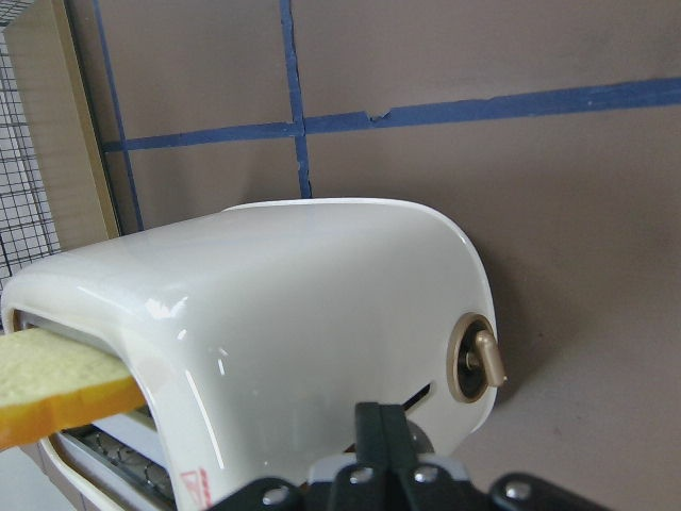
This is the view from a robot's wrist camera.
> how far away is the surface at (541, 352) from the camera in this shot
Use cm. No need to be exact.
24 cm
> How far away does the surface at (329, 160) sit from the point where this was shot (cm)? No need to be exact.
30 cm
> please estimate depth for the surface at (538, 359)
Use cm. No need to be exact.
24 cm
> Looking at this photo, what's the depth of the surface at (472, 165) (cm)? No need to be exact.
24 cm
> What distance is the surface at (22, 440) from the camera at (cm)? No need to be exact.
16 cm
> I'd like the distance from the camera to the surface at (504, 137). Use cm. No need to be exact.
23 cm
